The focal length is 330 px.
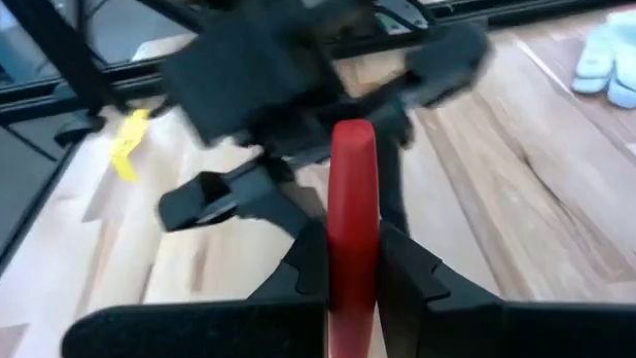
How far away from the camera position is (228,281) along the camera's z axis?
0.25m

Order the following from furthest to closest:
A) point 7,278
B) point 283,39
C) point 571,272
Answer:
point 7,278 > point 571,272 > point 283,39

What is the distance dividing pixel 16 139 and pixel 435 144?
0.52 metres

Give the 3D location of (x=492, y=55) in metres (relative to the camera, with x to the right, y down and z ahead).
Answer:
(0.208, -0.148, 0.389)

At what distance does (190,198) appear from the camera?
0.557 ft

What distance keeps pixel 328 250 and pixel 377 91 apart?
0.10 meters

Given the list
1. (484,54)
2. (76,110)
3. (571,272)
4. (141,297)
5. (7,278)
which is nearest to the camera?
(484,54)

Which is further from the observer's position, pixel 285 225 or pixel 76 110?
pixel 76 110

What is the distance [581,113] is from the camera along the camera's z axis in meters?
0.30

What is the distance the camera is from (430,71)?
14.2 cm

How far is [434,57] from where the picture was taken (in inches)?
5.58

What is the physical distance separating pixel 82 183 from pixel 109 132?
3.38 inches

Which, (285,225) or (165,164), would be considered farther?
(165,164)

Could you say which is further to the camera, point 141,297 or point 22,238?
point 22,238

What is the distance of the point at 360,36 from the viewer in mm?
427

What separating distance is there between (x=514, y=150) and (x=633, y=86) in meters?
0.14

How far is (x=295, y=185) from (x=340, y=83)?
0.06 m

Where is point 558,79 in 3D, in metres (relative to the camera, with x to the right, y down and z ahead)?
(0.252, -0.104, 0.339)

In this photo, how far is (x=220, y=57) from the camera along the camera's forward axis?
0.377 ft

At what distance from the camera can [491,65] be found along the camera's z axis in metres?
0.38

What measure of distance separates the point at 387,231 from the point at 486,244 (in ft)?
0.58

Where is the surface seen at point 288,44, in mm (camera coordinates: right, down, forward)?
(-10, -45, 111)

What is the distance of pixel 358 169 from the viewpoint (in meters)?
0.08
